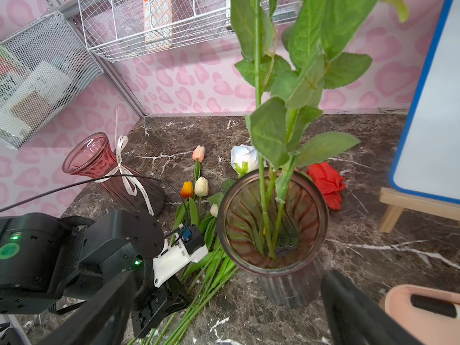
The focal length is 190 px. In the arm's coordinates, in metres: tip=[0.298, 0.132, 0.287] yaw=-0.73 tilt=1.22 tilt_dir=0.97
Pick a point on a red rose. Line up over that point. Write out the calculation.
Red rose: pixel (325, 175)
Going straight down, the gripper lands at: (286, 334)
Offset right in the picture ≈ 0.118 m
Offset up in the picture ≈ 0.209 m
Picture right, in the arm's axes = (cos(yaw), sin(yaw)) = (cos(-0.73), sin(-0.73)) = (0.745, -0.667)
Picture up, in the arm's axes = (-sin(yaw), cos(yaw)) = (0.667, 0.745)
Move = offset right × picture right + offset up × picture up = 0.118 × (0.745, -0.667) + 0.209 × (0.667, 0.745) = (0.227, 0.077) m
Goal = tip + move = (0.298, 0.132) + (0.227, 0.077) = (0.525, 0.209) m
Distance to move = √(0.227² + 0.077²) = 0.240 m
Lined up already (within 0.02 m)? 0.240 ≥ 0.02, so no
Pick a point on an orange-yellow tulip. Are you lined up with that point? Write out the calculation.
Orange-yellow tulip: pixel (187, 192)
Going straight down, the gripper lands at: (286, 334)
Offset right in the picture ≈ -0.188 m
Offset up in the picture ≈ 0.265 m
Picture right, in the arm's axes = (cos(yaw), sin(yaw)) = (cos(-0.73), sin(-0.73)) = (0.745, -0.667)
Picture up, in the arm's axes = (-sin(yaw), cos(yaw)) = (0.667, 0.745)
Move = offset right × picture right + offset up × picture up = -0.188 × (0.745, -0.667) + 0.265 × (0.667, 0.745) = (0.037, 0.323) m
Goal = tip + move = (0.298, 0.132) + (0.037, 0.323) = (0.335, 0.455) m
Distance to move = √(0.037² + 0.323²) = 0.325 m
Lined up (within 0.02 m)? 0.325 ≥ 0.02, so no
